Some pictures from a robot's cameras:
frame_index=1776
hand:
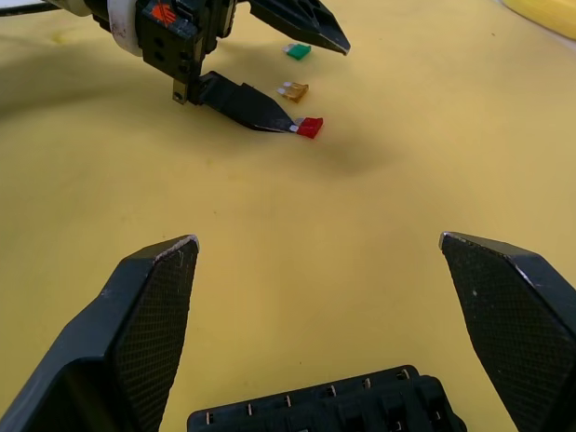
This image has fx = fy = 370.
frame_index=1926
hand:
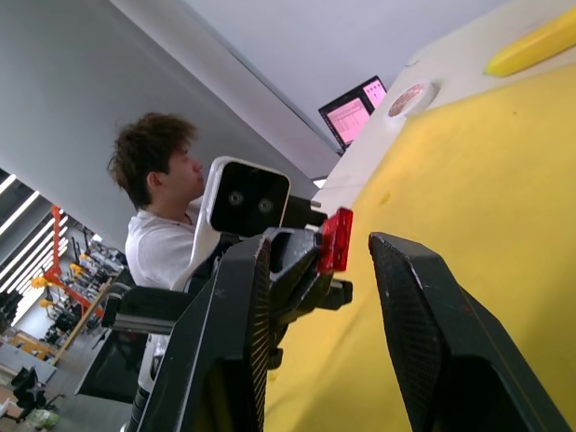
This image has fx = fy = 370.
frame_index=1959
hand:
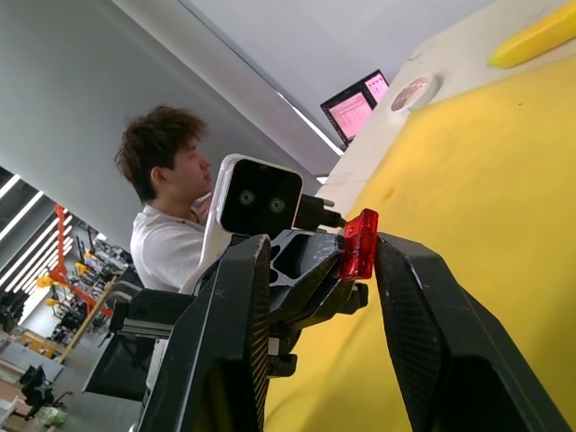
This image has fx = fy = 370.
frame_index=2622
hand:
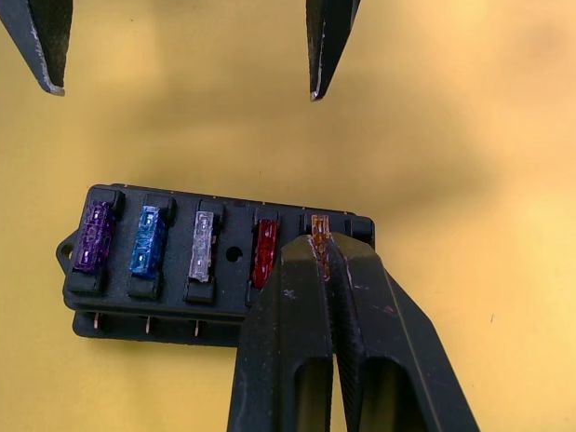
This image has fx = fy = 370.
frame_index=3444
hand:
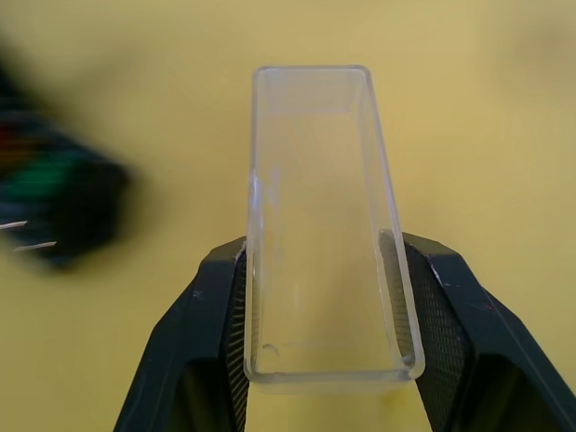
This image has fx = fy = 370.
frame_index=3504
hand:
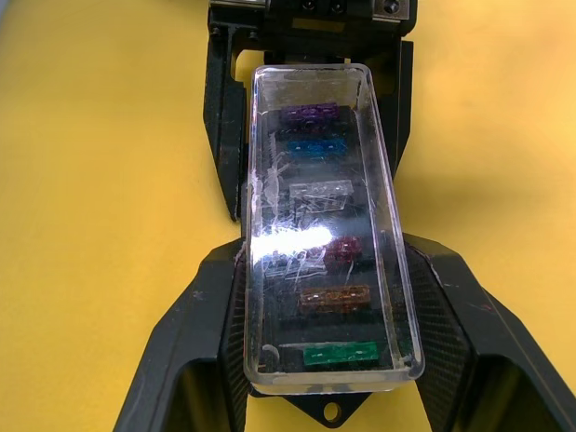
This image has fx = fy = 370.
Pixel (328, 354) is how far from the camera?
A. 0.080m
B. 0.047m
A.

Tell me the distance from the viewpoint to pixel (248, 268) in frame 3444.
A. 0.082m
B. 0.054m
A.

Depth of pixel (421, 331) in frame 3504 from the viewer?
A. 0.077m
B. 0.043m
A.

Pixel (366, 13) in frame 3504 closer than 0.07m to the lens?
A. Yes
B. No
B.

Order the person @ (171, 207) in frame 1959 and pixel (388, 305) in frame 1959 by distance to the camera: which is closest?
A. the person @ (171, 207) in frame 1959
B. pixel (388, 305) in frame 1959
B.

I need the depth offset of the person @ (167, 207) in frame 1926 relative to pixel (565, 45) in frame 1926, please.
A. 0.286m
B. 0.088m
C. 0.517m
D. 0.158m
C.

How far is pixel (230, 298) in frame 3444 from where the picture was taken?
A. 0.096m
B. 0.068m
B.

